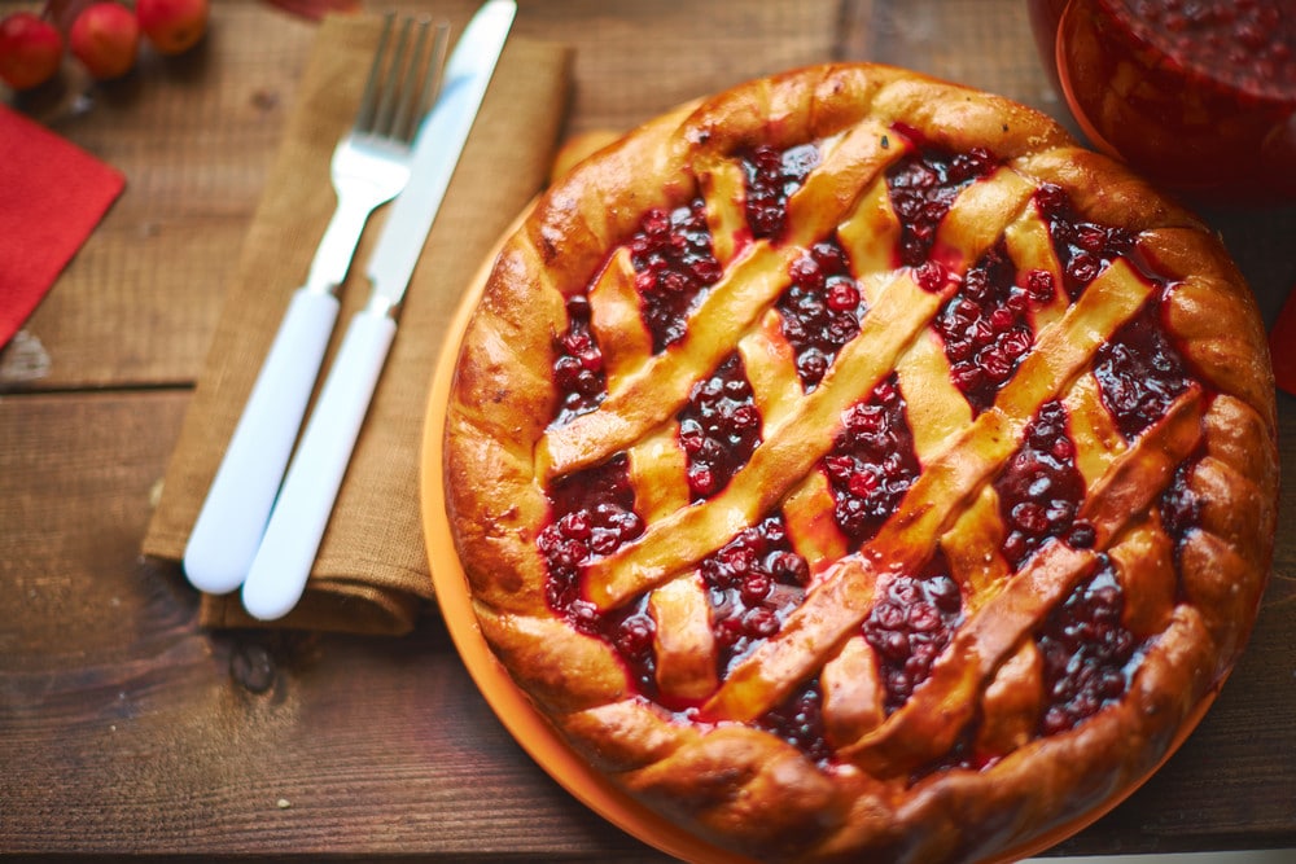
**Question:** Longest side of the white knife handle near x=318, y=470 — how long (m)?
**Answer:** 0.10 meters

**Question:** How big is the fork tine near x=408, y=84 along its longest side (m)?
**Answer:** 0.04 meters

